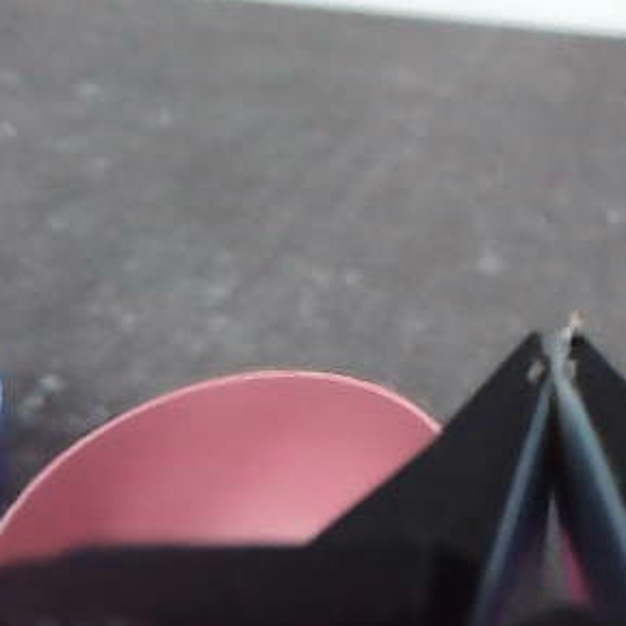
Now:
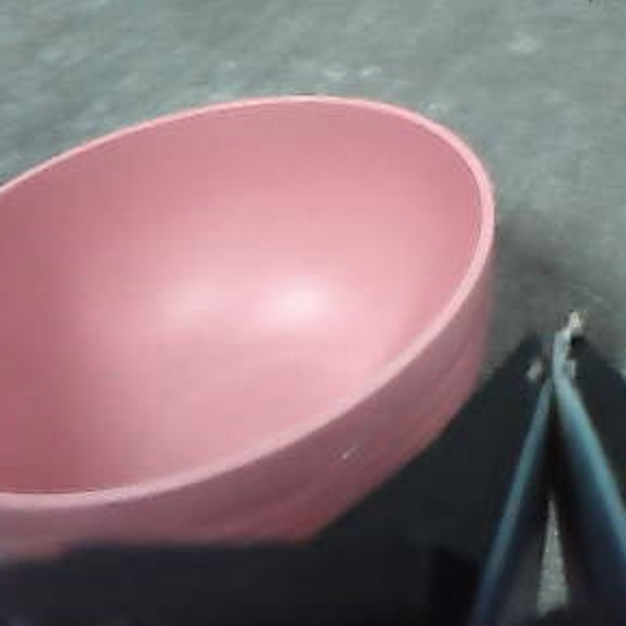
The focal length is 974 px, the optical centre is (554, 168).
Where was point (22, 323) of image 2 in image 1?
hidden
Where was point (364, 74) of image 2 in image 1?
[348, 281]
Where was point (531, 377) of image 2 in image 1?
on the gripper
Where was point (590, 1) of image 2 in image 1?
[548, 220]
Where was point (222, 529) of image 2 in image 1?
out of view
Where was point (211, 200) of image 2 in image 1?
[233, 450]
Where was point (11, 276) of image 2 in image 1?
[72, 525]
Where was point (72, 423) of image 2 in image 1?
out of view
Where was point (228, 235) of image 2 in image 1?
[243, 479]
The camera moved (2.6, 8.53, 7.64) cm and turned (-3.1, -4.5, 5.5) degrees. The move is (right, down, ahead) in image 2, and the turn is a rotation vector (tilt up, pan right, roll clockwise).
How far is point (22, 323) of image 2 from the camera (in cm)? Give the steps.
Same point in image 1: hidden, so can't triangulate
Depth ≈ 26.8 cm
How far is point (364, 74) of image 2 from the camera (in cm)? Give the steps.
Same point in image 1: (348, 281)
Lens distortion: small
Without the rotation = (348, 281) rotated by (3.1, 4.5, -5.5) degrees = (437, 242)
Disparity in y = 242 − 74 = 168 px
Pixels from centre = 242 − 168 = 74 px
Depth = (focal length × move down − pixels from centre × move ahead) ÷ disparity = (974 × 8.53 − 74 × 7.64) ÷ 168 = (8308.22 − 565.36) ÷ 168 = 7742.86 ÷ 168 = 46.1 cm
